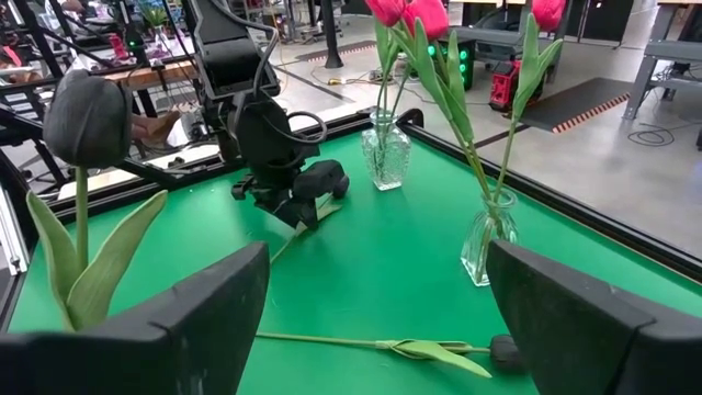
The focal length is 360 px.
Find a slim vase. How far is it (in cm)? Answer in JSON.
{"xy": [494, 226], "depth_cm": 41.4}
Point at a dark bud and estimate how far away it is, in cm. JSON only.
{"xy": [89, 116], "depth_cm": 16.3}
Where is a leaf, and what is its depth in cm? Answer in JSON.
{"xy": [59, 248], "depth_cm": 18.1}
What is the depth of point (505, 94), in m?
3.195
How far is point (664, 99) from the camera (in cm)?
300.4
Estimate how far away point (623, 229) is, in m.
0.476
